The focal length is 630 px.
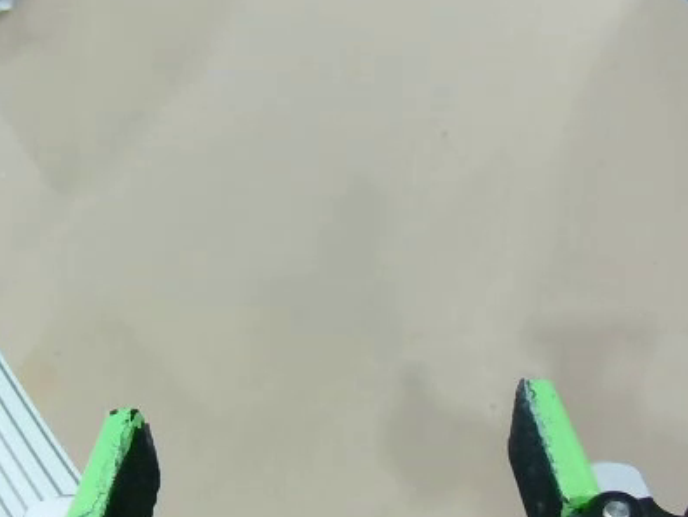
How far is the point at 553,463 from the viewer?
98mm

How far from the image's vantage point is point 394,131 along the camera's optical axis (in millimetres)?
448

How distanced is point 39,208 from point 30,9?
0.777ft

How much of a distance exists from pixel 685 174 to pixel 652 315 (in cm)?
9.9

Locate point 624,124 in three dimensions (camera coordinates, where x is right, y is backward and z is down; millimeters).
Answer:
(197, -405, -92)

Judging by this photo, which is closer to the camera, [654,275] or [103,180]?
[654,275]

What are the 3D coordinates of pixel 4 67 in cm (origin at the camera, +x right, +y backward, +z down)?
(-35.1, -57.4, -20.4)

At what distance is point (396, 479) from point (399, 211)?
0.596ft

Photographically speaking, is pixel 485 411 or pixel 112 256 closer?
pixel 485 411

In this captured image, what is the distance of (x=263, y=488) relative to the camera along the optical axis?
1.389 ft

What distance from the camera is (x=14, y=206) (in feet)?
1.746

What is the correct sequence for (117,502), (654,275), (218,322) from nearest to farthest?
(117,502), (654,275), (218,322)

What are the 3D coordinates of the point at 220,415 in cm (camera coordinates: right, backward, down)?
(-8.8, -44.1, 11.4)

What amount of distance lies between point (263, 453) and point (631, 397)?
9.94 inches

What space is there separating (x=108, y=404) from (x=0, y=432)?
0.970 ft

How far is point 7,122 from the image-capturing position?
0.555 m

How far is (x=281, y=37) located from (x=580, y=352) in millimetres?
328

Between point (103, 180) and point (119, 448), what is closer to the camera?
point (119, 448)

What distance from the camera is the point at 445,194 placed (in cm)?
43.0

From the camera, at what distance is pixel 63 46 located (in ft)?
1.815

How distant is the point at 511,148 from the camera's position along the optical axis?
16.68 inches

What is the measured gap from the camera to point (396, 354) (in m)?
0.418

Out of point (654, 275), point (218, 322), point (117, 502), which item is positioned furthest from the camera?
point (218, 322)
